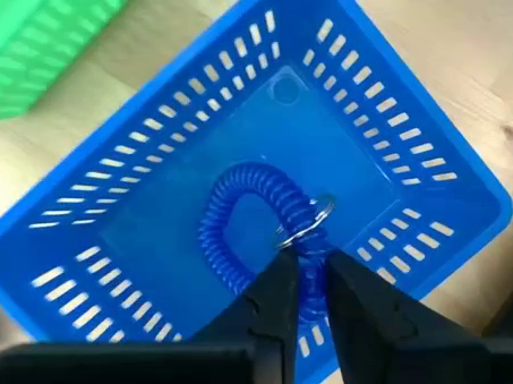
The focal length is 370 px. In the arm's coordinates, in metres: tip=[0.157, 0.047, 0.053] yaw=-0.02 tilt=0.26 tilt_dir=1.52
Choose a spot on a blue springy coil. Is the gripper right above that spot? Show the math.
Blue springy coil: at (258, 221)
Where the gripper would land: (315, 264)
Offset right in the picture ≈ -0.021 m
Offset up in the picture ≈ 0.002 m
Picture right, in the arm's axes = (cos(yaw), sin(yaw)) = (cos(-0.02), sin(-0.02)) = (1.000, -0.020)
Picture up, in the arm's axes = (-sin(yaw), cos(yaw)) = (0.020, 1.000)
Move = offset right × picture right + offset up × picture up = -0.021 × (1.000, -0.020) + 0.002 × (0.020, 1.000) = (-0.021, 0.002) m
Goal = tip + move = (0.157, 0.047) + (-0.021, 0.002) = (0.136, 0.049) m
Length of the move = √((-0.021)² + 0.002²) = 0.021 m
Lined up (within 0.02 m)? 0.021 ≥ 0.02, so no
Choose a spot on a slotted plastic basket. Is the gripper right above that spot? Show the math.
Slotted plastic basket: at (78, 227)
Where the gripper would land: (315, 264)
Offset right in the picture ≈ -0.099 m
Offset up in the picture ≈ 0.002 m
Picture right, in the arm's axes = (cos(yaw), sin(yaw)) = (cos(-0.02), sin(-0.02)) = (1.000, -0.020)
Picture up, in the arm's axes = (-sin(yaw), cos(yaw)) = (0.020, 1.000)
Move = offset right × picture right + offset up × picture up = -0.099 × (1.000, -0.020) + 0.002 × (0.020, 1.000) = (-0.099, 0.004) m
Goal = tip + move = (0.157, 0.047) + (-0.099, 0.004) = (0.058, 0.051) m
Length of the move = √((-0.099)² + 0.004²) = 0.099 m
Lined up (within 0.02 m)? 0.099 ≥ 0.02, so no
